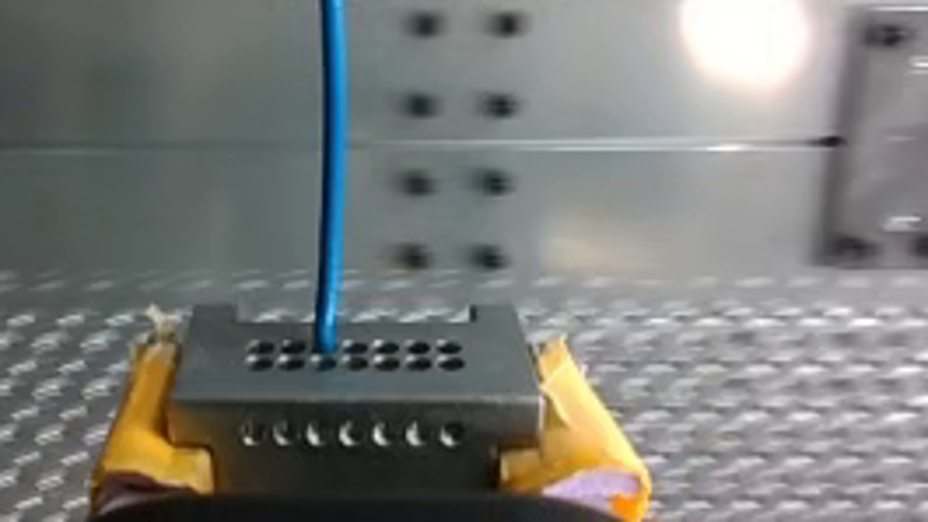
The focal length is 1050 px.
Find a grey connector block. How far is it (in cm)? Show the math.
Location: (393, 415)
Endpoints: (173, 399), (541, 399)
Size in the image = 541 - 173 = 368 px
Actual size: about 4.1 cm
Depth = focal length * actual size / size in the image = 1050 * 4.1 / 368 = 11.7 cm
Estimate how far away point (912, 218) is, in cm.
40.7
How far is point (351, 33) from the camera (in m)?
0.397
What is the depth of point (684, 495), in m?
0.443
